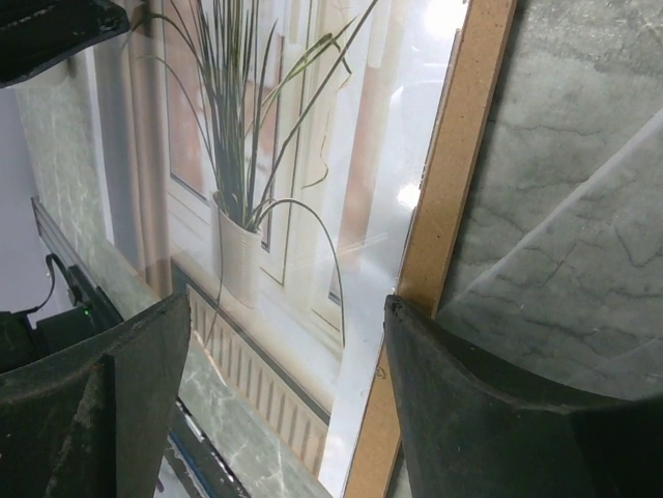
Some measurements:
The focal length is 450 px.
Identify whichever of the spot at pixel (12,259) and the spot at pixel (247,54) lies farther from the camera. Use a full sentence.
Seen from the camera, of the spot at pixel (12,259) and the spot at pixel (247,54) the further one is the spot at pixel (12,259).
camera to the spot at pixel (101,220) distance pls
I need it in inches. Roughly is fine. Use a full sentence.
The z-distance from the camera to the spot at pixel (101,220) is 16 inches.
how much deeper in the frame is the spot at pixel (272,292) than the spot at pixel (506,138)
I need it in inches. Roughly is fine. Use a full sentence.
Measured from the camera, the spot at pixel (272,292) sits behind the spot at pixel (506,138) by 4 inches.
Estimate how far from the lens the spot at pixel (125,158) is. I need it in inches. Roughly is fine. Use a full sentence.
The distance from the camera to the spot at pixel (125,158) is 12 inches.
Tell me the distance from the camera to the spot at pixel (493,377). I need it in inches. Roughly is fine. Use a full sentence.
The camera sees the spot at pixel (493,377) at a depth of 3 inches.
